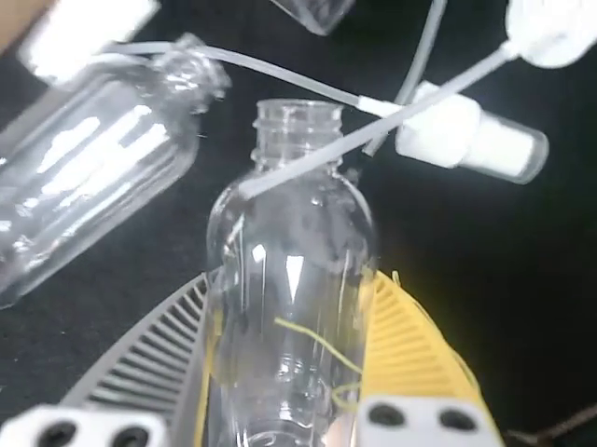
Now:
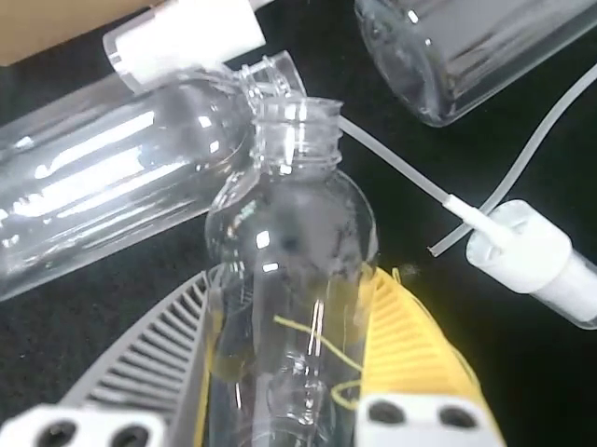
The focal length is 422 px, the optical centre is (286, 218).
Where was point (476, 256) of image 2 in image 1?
[403, 148]
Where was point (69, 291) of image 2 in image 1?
[77, 277]
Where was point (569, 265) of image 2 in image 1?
[483, 125]
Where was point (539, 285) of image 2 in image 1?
[462, 152]
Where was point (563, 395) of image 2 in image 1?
[526, 244]
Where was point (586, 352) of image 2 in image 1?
[537, 200]
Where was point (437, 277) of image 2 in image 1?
[382, 173]
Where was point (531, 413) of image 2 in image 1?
[500, 268]
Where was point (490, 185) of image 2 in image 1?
[406, 75]
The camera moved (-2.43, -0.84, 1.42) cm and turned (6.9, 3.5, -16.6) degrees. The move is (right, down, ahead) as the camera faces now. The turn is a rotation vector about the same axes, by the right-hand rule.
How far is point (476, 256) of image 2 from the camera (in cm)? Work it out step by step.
In image 1: (403, 148)
Lens distortion: small
With the camera's turn undone = (403, 148) rotated by (-6.9, -3.5, 16.6) degrees = (383, 231)
Parallax in x = 383 - 476 = -93 px
Pixels from centre = 383 - 286 = 97 px
Depth = (focal length · move right - pixels from centre · move ahead) / parallax = (422 · (-2.43) - 97 · 1.42) / (-93) = (-1025.46 - 137.74) / (-93) = -1163.2 / (-93) = 12.5 cm
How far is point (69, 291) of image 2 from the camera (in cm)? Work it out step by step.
In image 1: (77, 277)
Lens distortion: small
With the camera's turn undone = (77, 277) rotated by (-6.9, -3.5, 16.6) degrees = (24, 262)
Parallax in x = 24 - 69 = -45 px
Pixels from centre = 24 - 286 = -262 px
Depth = (focal length · move right - pixels from centre · move ahead) / parallax = (422 · (-2.43) - (-262) · 1.42) / (-45) = (-1025.46 - (-372.04)) / (-45) = -653.42 / (-45) = 14.5 cm
